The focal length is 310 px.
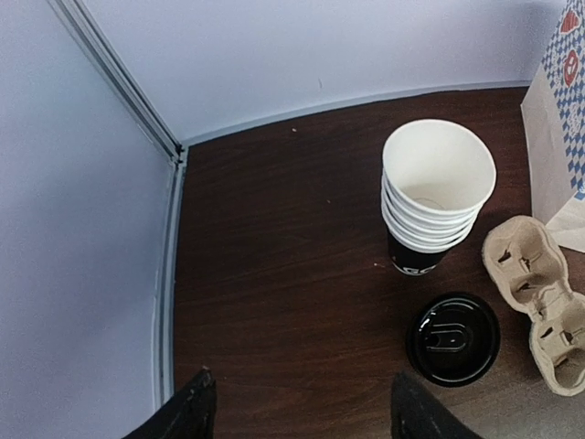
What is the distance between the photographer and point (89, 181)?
34.1 centimetres

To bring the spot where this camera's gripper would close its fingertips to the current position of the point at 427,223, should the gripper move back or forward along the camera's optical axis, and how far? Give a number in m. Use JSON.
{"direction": "forward", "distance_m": 0.123}

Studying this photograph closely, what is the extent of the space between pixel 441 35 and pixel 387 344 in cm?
48.6

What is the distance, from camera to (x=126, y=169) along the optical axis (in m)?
0.428

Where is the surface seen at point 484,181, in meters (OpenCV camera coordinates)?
(0.143, -0.037, 0.208)

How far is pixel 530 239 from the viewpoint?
308 millimetres

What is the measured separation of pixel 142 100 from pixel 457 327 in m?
0.577

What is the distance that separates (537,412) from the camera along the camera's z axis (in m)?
0.237

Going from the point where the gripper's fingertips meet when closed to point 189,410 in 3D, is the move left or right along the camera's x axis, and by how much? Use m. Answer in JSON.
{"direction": "left", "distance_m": 0.031}

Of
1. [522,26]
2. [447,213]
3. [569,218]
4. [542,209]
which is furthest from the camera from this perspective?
[522,26]

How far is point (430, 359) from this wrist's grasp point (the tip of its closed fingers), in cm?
21.2

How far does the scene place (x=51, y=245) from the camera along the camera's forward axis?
26.1cm

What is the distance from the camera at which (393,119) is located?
469 mm

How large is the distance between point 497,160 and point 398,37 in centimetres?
25.2

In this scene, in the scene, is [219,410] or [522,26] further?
[522,26]

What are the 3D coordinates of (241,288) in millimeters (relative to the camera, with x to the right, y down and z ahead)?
(-76, 77, 388)

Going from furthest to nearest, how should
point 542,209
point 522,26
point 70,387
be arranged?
point 522,26
point 542,209
point 70,387

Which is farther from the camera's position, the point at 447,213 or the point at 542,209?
the point at 542,209

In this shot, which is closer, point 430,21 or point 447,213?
point 447,213

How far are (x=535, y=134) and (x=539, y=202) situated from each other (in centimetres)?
12.3

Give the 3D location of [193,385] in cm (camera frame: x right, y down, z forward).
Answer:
(-3.2, 4.6, 7.9)

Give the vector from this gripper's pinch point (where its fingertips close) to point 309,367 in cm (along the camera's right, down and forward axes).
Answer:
(0.9, 10.4, 23.3)

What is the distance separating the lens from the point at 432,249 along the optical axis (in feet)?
0.797

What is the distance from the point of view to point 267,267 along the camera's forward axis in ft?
1.293

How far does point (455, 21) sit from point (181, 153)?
557 mm

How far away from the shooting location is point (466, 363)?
0.239 meters

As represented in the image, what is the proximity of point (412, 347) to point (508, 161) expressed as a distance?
1.092 ft
